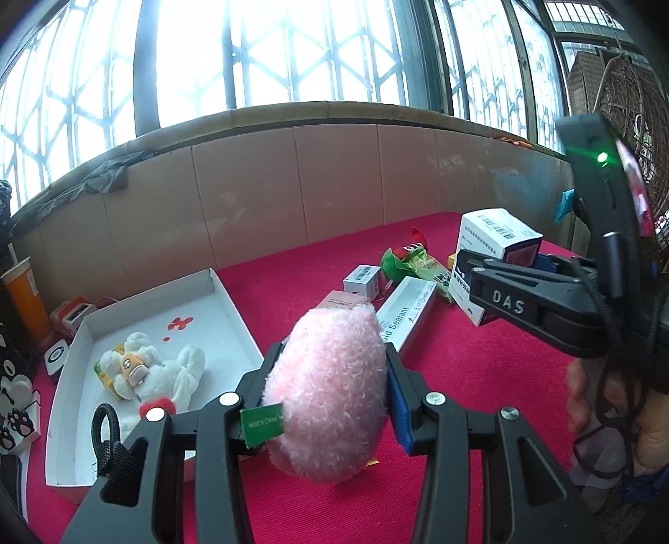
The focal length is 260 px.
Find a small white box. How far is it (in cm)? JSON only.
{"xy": [362, 278], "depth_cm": 31.8}
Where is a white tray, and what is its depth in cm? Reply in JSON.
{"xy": [228, 299], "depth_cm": 29.5}
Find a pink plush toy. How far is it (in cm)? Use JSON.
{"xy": [326, 389], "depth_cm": 7.6}
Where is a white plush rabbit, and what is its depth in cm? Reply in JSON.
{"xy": [155, 373], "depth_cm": 17.4}
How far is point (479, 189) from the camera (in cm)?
72.5
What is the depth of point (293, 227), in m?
0.517
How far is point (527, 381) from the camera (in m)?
0.178
